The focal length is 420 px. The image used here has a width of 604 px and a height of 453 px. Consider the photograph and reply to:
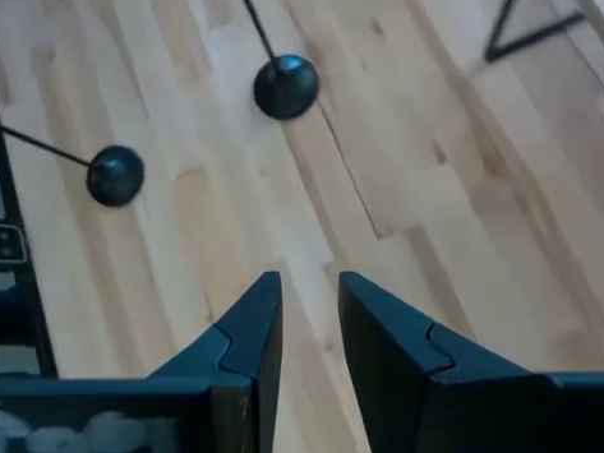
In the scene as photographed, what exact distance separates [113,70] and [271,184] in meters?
0.242

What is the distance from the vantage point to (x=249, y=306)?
82 millimetres

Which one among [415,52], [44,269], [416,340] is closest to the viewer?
[416,340]

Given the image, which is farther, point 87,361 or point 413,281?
point 87,361

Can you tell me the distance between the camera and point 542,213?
369mm

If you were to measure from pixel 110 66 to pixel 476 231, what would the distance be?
0.436 metres

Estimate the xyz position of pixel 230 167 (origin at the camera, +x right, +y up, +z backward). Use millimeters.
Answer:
(-74, 61, -426)

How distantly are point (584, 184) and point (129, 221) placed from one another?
1.429ft

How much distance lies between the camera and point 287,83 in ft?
1.335

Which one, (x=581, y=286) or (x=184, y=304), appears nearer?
(x=581, y=286)

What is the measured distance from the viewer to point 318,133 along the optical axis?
1.360ft

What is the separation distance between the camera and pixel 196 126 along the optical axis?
1.444ft

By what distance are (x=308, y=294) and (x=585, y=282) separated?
234 millimetres

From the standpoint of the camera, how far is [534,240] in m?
0.367

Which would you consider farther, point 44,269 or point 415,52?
point 44,269

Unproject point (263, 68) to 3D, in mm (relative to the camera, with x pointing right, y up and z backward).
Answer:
(-39, 161, -419)

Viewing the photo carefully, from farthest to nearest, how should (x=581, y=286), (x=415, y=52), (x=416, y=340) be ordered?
1. (x=415, y=52)
2. (x=581, y=286)
3. (x=416, y=340)

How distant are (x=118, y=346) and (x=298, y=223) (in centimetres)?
22.7

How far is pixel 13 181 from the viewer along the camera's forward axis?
1.553 ft

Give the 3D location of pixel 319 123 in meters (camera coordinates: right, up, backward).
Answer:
(0.017, 0.103, -0.416)

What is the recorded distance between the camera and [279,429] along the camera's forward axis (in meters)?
0.382

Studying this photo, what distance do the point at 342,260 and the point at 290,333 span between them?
3.33 inches

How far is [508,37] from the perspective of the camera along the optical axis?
394 mm
